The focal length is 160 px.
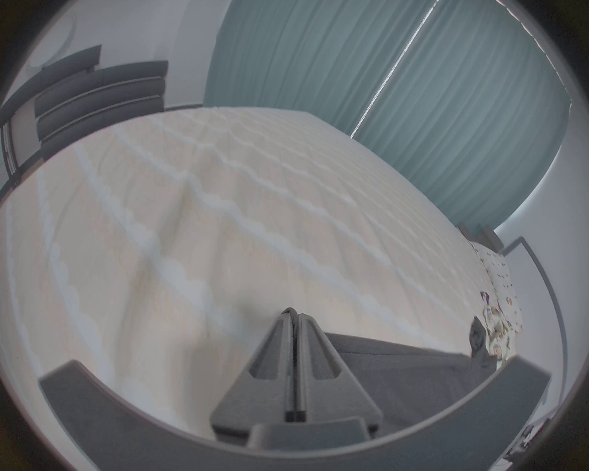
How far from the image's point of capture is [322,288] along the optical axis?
0.442 feet

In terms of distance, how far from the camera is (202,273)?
4.05 inches

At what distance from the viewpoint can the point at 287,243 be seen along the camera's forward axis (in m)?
0.151

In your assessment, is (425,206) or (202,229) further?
(425,206)

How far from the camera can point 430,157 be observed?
934 mm

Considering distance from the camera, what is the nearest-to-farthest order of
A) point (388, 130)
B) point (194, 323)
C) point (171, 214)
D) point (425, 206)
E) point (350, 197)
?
point (194, 323), point (171, 214), point (350, 197), point (425, 206), point (388, 130)

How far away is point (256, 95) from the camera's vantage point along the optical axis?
3.844 ft

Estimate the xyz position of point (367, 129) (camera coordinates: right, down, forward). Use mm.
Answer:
(573, -832, 1033)

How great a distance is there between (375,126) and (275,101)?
892 mm

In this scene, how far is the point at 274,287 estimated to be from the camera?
11.9 centimetres

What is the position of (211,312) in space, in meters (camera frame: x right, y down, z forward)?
(-0.054, 0.050, 0.090)

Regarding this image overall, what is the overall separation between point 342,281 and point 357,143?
0.918 m

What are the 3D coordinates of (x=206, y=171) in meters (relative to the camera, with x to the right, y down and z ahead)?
(-0.105, -0.077, 0.169)

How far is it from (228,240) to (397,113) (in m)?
1.430

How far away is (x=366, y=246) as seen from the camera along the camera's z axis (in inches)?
7.87

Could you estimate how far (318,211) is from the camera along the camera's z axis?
20.2cm

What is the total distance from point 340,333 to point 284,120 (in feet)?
1.966

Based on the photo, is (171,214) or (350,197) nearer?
(171,214)

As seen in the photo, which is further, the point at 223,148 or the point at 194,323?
the point at 223,148

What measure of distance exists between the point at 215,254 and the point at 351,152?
604mm

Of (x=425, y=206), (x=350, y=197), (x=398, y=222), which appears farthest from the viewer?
(x=425, y=206)

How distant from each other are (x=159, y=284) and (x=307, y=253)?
0.125m

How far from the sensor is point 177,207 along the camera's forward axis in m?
0.125
